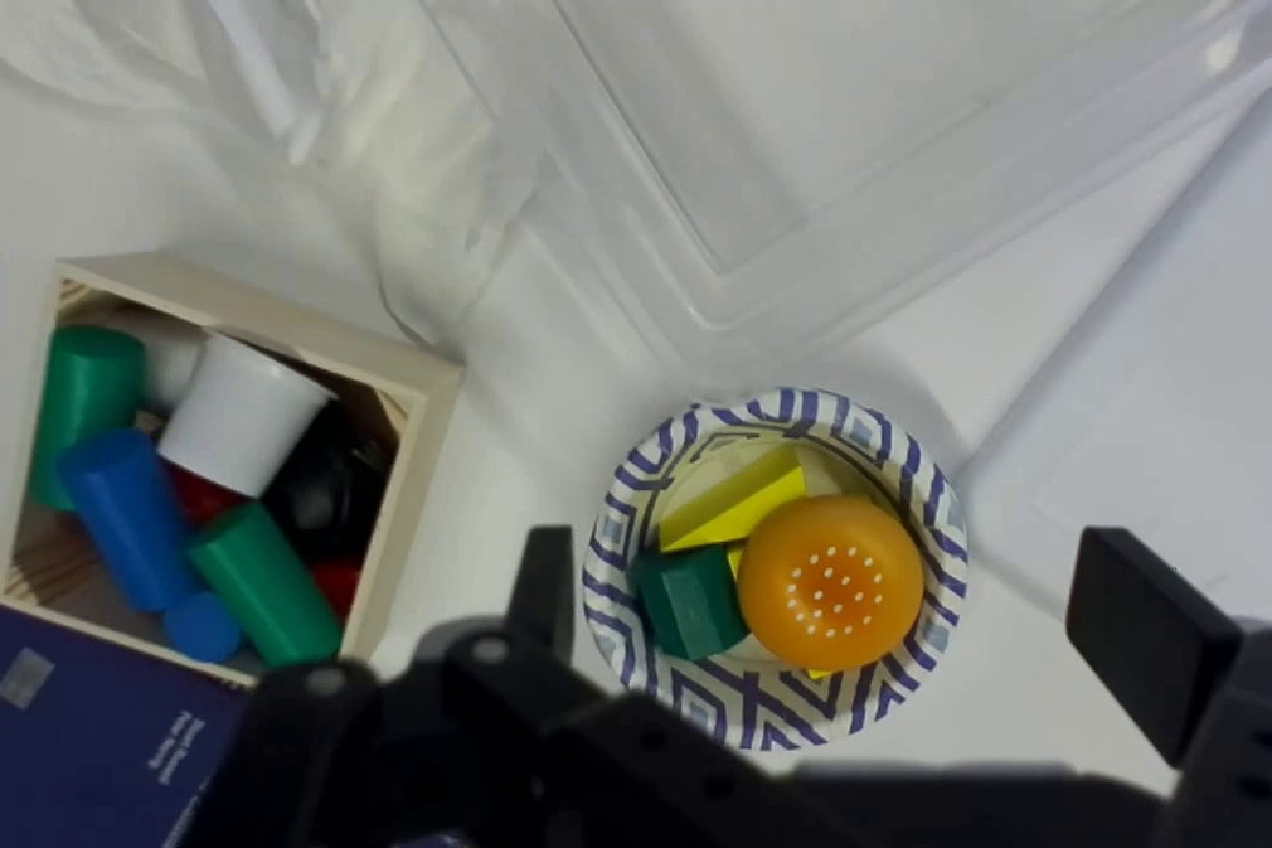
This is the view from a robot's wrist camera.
Along its longest axis, how long is the blue cylinder located at (111, 470), in inches? -> 2.4
What is the depth value of the blue cylinder located at (111, 470), in inches? -> 11.6
To grasp the green block located at (681, 581), what opening width is needed, in inches? -> 1.4
Judging from the image, how far is the yellow block located at (721, 518) from the blue cylinder located at (111, 470), in inches? -> 8.3
